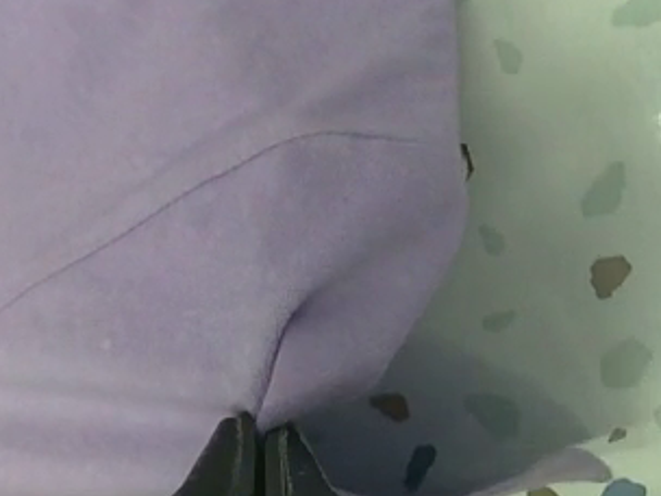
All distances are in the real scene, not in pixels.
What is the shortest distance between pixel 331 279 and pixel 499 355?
0.157 feet

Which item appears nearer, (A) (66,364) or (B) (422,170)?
(B) (422,170)

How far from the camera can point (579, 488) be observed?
0.744 feet

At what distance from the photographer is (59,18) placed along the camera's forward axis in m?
0.216

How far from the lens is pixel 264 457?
12.1cm

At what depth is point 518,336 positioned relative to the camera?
217mm

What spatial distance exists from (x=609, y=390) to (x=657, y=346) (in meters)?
0.016

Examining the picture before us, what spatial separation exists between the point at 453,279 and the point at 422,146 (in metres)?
0.035

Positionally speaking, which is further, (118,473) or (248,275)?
(118,473)

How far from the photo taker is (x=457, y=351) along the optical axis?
0.732 feet

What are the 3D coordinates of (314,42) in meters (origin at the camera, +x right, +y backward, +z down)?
(-0.004, -0.203, -0.047)

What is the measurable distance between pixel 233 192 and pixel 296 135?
0.022 m

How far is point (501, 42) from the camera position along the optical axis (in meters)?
0.196

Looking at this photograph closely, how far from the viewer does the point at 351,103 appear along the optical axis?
0.206 m

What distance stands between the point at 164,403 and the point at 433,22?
12.1 cm

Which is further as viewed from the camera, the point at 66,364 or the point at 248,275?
the point at 66,364

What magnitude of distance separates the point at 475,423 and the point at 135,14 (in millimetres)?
136

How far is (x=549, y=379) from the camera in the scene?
219 millimetres

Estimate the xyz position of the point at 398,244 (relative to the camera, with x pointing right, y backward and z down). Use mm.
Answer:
(16, -210, 0)

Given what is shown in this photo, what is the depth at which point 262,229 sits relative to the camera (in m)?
0.215

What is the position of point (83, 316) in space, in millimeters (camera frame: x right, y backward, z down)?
(-69, -235, 19)
